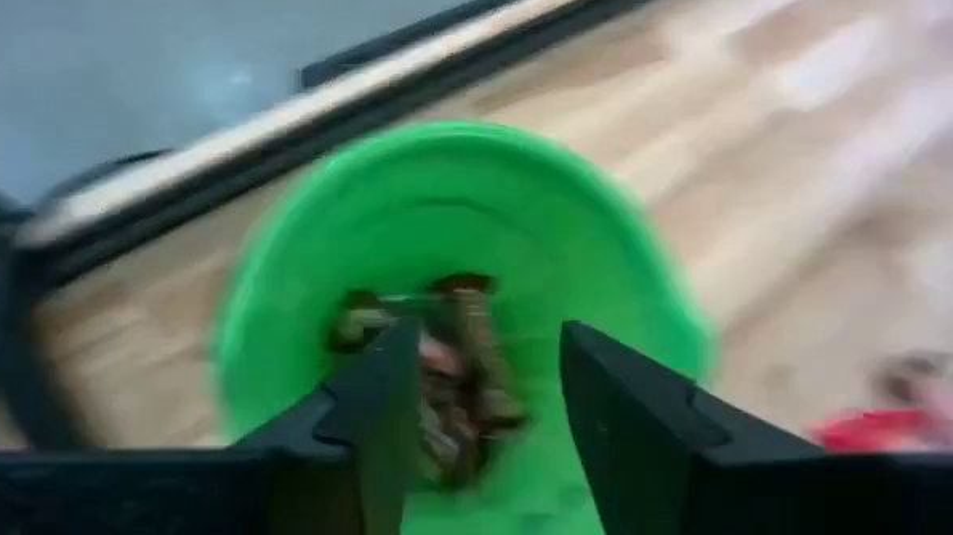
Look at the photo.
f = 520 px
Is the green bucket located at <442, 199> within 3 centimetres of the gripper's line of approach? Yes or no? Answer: yes
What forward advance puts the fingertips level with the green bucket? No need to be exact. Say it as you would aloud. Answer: thirteen centimetres
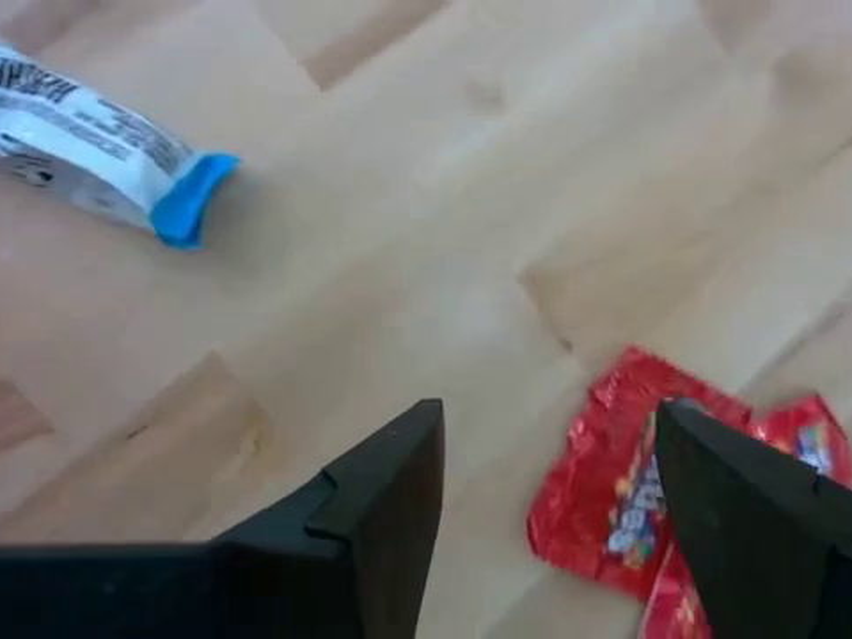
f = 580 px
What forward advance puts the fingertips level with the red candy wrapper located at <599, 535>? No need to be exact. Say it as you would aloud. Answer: seven centimetres
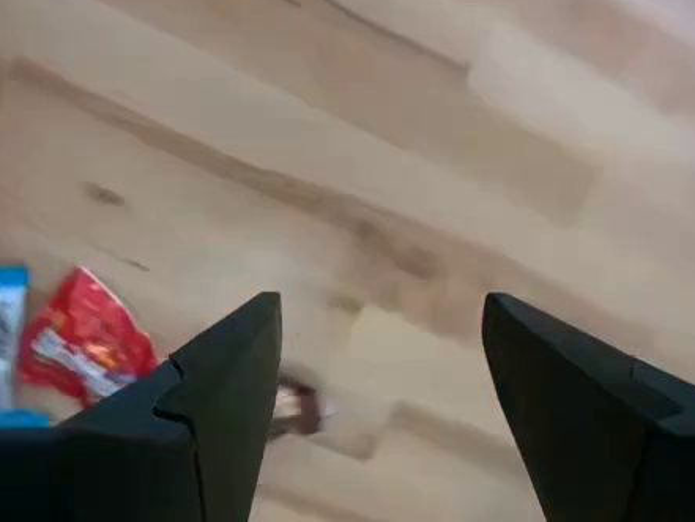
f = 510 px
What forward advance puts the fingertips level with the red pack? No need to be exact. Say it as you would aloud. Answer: thirteen centimetres
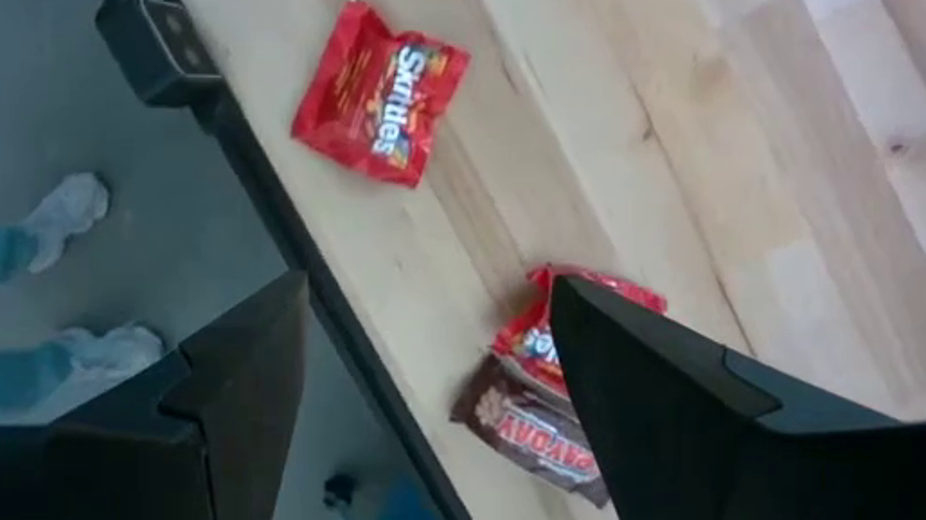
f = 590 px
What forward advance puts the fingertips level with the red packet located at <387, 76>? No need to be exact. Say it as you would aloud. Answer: twenty centimetres
